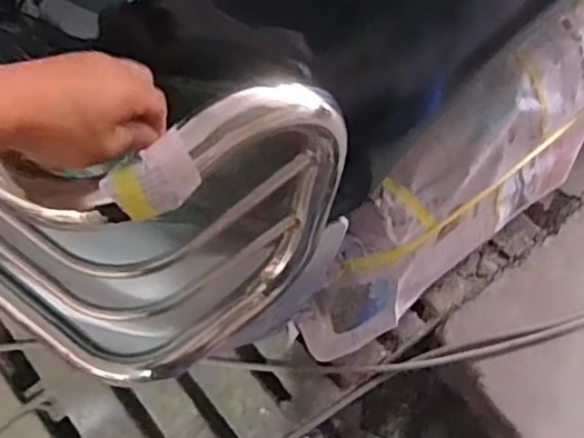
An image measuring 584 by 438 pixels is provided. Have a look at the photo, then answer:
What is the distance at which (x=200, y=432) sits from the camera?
4.675ft

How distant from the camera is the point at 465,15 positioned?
0.689 metres

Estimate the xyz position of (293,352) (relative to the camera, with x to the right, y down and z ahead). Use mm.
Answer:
(6, 321, 1468)

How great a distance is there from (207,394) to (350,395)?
1.101 ft

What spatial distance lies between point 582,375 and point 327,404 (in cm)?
64.1

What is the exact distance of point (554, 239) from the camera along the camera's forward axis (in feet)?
5.143

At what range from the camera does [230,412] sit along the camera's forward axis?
4.720ft

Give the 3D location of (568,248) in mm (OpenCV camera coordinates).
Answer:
(708, 78, 1558)

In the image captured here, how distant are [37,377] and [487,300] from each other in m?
1.115

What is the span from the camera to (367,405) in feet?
5.397

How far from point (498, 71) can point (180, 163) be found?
0.542 m

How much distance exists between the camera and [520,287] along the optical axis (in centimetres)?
152.6

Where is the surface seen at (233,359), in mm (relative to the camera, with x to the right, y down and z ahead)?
(-134, 333, 1461)

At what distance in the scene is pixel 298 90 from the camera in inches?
19.35

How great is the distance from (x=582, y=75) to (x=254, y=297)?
55.7 centimetres

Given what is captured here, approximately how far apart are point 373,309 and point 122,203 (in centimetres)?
72.0

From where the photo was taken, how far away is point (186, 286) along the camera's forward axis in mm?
632

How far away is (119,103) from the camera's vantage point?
1.423 ft
